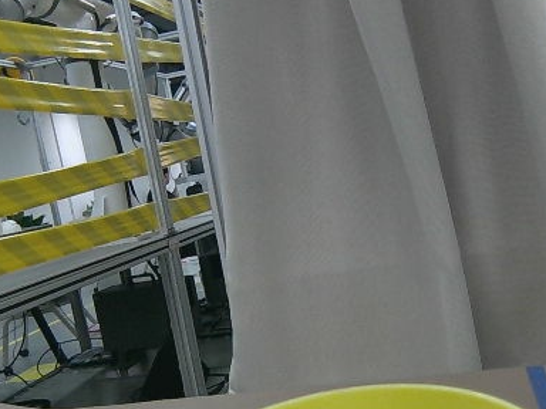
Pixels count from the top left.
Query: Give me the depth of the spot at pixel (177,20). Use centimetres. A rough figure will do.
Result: Roughly 104 cm
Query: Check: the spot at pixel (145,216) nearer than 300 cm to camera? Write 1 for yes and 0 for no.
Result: 1
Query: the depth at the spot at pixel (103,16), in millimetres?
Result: Roughly 2246 mm
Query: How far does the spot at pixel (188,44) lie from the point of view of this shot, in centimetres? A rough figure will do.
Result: Roughly 103 cm
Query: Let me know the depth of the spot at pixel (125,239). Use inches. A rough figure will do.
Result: Roughly 82 in
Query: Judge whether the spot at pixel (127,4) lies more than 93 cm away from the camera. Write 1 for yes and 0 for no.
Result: 1
